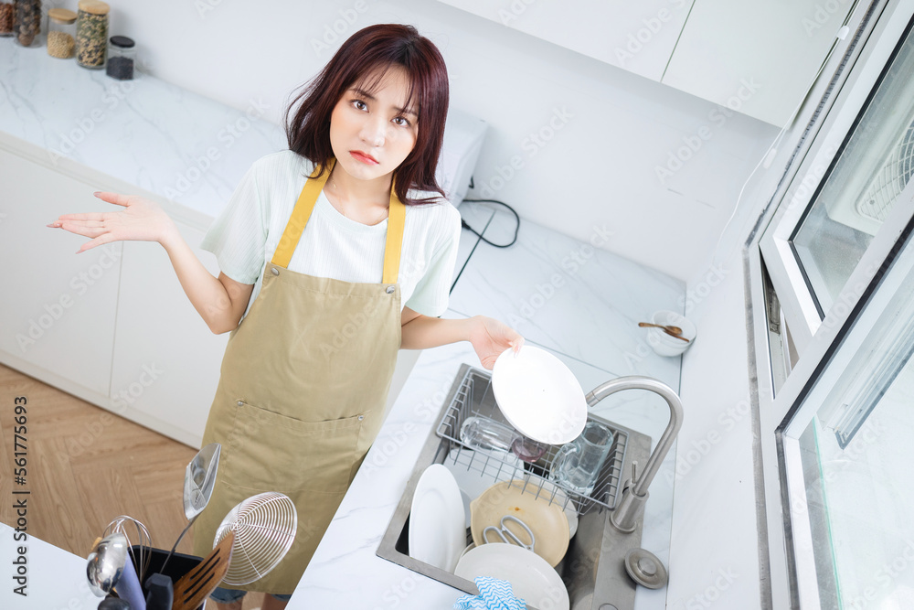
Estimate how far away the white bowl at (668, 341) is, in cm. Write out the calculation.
Edges: (646, 333), (696, 333)
Physical span ~ 12.8 cm
Span in pixels = 696 - 646 = 50 px
Focal length ~ 700 px
Depth = focal length * physical span / span in pixels = 700 * 12.8 / 50 = 179.2 cm
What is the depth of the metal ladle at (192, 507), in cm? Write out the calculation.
Edges: (218, 443), (160, 572)
Physical span ~ 17.7 cm
Span in pixels = sqrt((218 - 160)**2 + (572 - 443)**2) = 141 px
Depth = focal length * physical span / span in pixels = 700 * 17.7 / 141 = 87.9 cm
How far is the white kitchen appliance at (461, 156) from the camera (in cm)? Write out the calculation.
Edges: (476, 117), (449, 200)
Physical span ~ 24.0 cm
Span in pixels = sqrt((476 - 449)**2 + (200 - 117)**2) = 87 px
Depth = focal length * physical span / span in pixels = 700 * 24.0 / 87 = 193.1 cm
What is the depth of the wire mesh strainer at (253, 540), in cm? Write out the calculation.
Edges: (255, 494), (255, 581)
Physical span ~ 12.3 cm
Span in pixels = 581 - 494 = 87 px
Depth = focal length * physical span / span in pixels = 700 * 12.3 / 87 = 99.0 cm
